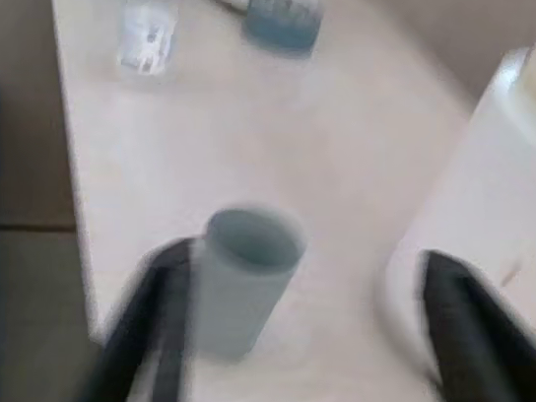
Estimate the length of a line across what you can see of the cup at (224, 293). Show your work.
Physical span ~ 12.5 cm
Edge pixels: (195, 347), (271, 212)
Span in pixels = sqrt((271 - 195)**2 + (347 - 212)**2) = 155 px
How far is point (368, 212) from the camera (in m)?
0.742
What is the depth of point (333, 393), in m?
0.542
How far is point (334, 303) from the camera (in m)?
0.620
